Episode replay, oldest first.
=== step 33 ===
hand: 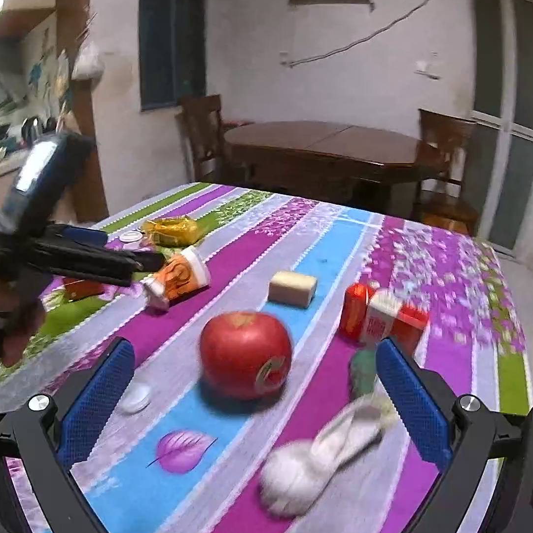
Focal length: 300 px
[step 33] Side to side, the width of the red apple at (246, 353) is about 7 cm.
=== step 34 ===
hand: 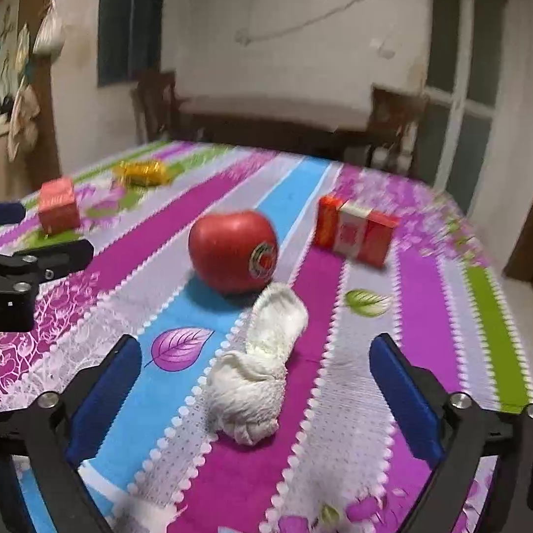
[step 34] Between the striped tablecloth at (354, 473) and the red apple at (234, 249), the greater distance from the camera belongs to the red apple.
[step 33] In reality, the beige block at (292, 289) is 5 cm wide.
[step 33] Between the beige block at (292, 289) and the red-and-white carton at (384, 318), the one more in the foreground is the red-and-white carton.
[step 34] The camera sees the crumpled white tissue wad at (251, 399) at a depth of 15 cm.
